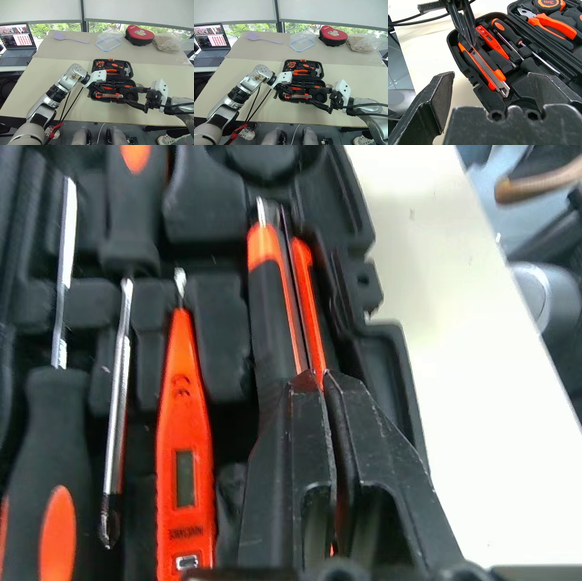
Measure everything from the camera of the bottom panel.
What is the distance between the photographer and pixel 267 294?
13.0 cm

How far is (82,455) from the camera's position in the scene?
4.25 inches

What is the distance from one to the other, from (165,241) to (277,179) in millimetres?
60

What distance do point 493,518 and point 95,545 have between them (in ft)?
0.44

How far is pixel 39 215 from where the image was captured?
0.14 meters

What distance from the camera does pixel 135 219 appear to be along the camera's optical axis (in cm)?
14.0

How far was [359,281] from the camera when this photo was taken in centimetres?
14.0

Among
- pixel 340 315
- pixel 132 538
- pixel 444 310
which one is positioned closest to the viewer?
pixel 132 538

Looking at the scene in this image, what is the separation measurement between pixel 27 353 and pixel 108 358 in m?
0.03

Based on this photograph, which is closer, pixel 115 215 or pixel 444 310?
pixel 115 215

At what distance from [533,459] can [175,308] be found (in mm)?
152

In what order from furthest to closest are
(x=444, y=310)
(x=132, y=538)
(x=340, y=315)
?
(x=444, y=310), (x=340, y=315), (x=132, y=538)

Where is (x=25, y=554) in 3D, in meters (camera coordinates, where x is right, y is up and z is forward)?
(-0.070, -0.051, 0.093)

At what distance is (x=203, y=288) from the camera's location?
133 mm

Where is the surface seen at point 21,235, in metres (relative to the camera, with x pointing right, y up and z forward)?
(-0.100, 0.047, 0.131)

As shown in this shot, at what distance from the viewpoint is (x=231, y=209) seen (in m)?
0.15

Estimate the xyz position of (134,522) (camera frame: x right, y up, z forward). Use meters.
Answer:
(-0.048, -0.048, 0.107)

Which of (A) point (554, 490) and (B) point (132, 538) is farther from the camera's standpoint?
(A) point (554, 490)

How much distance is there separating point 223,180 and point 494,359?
0.470 ft

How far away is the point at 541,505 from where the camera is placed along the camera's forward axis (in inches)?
5.35

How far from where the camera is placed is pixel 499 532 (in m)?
0.13

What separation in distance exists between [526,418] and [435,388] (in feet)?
0.13

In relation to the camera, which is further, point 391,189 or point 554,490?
point 391,189
